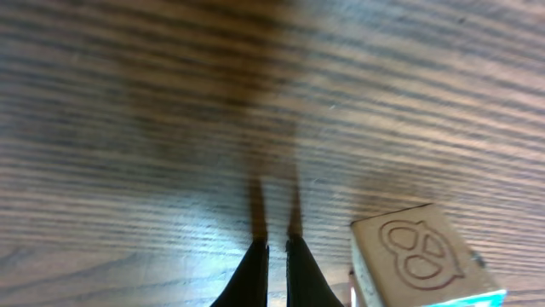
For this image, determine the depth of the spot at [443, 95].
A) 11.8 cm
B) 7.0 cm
B) 7.0 cm
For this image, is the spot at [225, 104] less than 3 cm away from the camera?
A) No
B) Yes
A) No
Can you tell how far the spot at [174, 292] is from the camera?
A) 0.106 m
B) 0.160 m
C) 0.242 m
A) 0.106 m
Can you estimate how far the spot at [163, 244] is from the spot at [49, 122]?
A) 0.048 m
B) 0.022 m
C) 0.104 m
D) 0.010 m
A) 0.048 m
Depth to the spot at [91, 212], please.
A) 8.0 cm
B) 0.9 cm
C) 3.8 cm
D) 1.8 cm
A) 8.0 cm
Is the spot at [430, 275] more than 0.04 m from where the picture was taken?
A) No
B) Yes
B) Yes
